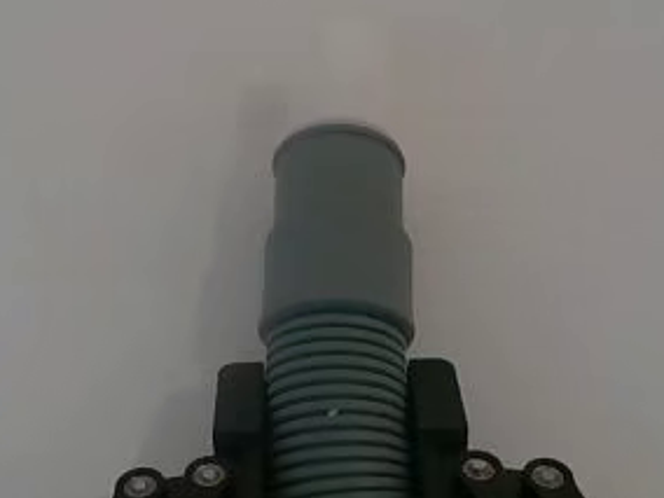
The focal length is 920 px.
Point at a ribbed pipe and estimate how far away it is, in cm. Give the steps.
Position in the image: (340, 466)
Opposite edges: (272, 457), (404, 444)
Size in pixels = sqrt((404 - 272)**2 + (457 - 444)**2) = 133 px
Actual size ~ 2.3 cm
Depth = focal length * actual size / size in pixels = 920 * 2.3 / 133 = 15.9 cm
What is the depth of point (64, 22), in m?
0.233
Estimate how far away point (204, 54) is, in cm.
22.7
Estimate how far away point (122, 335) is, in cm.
19.1
